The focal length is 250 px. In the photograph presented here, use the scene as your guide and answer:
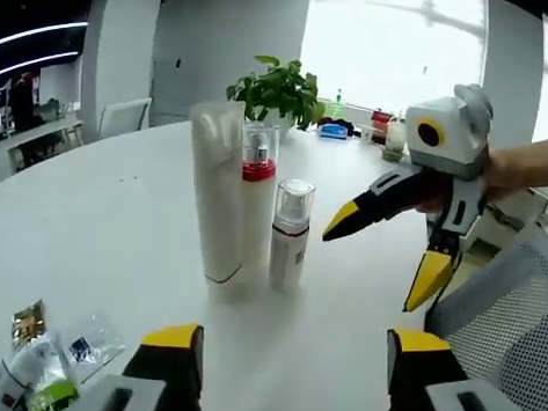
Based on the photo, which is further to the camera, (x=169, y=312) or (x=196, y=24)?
(x=196, y=24)

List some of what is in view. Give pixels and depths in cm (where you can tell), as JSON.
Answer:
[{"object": "mesh chair", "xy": [523, 338]}, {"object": "clear cap", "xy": [296, 199]}, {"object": "red collar", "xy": [258, 171], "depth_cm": 21.7}, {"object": "potted plant", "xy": [282, 89], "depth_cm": 82.7}, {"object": "tall white tube", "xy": [219, 193], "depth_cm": 18.2}, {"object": "white table", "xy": [82, 246]}]

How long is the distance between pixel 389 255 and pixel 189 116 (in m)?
3.253

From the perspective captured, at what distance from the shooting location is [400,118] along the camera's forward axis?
83.0 centimetres

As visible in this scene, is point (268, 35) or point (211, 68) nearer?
point (268, 35)

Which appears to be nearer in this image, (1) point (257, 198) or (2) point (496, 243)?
(1) point (257, 198)

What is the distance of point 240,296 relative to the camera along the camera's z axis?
0.247m

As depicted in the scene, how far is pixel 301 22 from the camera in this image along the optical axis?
6.649ft

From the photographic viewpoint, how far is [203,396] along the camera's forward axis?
14.4 cm

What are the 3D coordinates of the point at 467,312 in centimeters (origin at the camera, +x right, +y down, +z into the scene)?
(21.0, 11.4, 18.6)

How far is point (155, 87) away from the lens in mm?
3111

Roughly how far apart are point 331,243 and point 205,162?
24.3 centimetres

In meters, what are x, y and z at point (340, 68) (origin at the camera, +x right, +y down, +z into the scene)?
(0.623, -1.377, 2.110)

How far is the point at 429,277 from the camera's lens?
0.144m

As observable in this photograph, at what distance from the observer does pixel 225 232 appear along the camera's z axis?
0.660 feet

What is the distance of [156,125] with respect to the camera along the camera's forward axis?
3.361m

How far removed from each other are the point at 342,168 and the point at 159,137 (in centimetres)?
71.0

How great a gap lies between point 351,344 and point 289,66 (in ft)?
3.433
